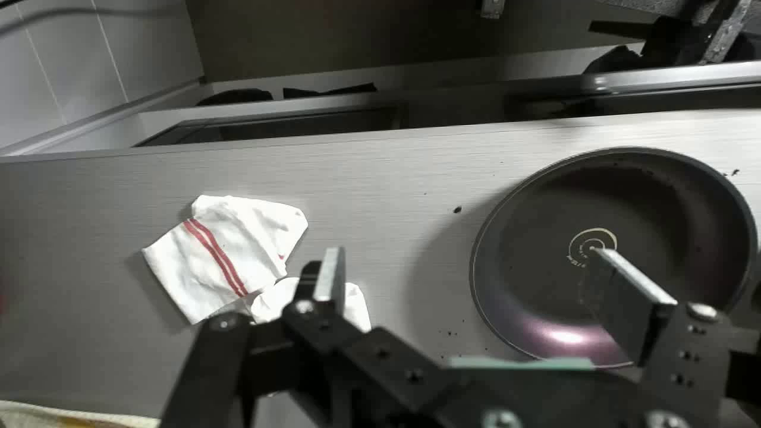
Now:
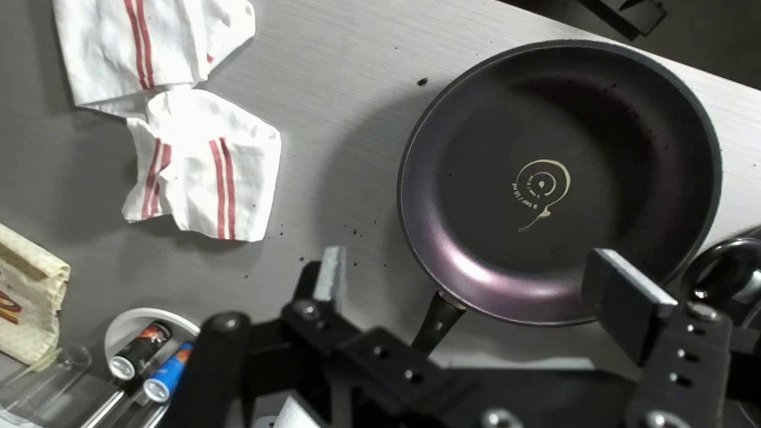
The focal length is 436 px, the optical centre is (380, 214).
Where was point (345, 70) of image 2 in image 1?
[391, 223]
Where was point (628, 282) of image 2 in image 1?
on the gripper
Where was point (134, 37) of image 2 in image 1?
[217, 262]
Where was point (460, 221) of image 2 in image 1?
[534, 298]
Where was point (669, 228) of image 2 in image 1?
[721, 249]
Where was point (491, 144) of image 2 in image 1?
[536, 234]
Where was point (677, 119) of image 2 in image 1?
[690, 174]
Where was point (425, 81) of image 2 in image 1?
[460, 208]
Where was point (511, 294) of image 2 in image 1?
[604, 339]
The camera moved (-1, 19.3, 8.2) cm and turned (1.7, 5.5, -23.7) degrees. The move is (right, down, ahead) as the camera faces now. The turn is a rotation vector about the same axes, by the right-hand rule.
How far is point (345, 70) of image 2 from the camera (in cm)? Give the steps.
Same point in image 1: (391, 223)
Lens distortion: small
Without the rotation = (391, 223) rotated by (-1.7, -5.5, 23.7) degrees = (343, 231)
Shift in y = 231 - 70 = 161 px
Pixels from centre = 231 - 214 = 17 px
Depth = (focal length × move down - pixels from centre × move ahead) / shift = (436 × 19.3 - 17 × 8.2) / 161 = (8414.8 - 139.4) / 161 = 8275.4 / 161 = 51.4 cm
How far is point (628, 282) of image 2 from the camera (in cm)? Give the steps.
Same point in image 1: it moves with the camera, so can't triangulate
Depth ≈ 13.4 cm
